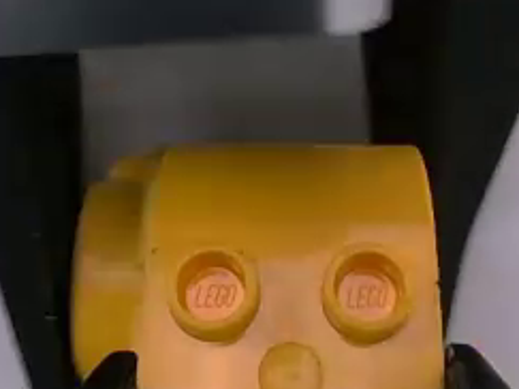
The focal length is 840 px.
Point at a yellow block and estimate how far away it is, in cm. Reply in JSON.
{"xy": [263, 276], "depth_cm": 8.9}
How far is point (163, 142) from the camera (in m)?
0.19
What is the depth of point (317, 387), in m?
0.09
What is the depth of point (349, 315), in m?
0.09
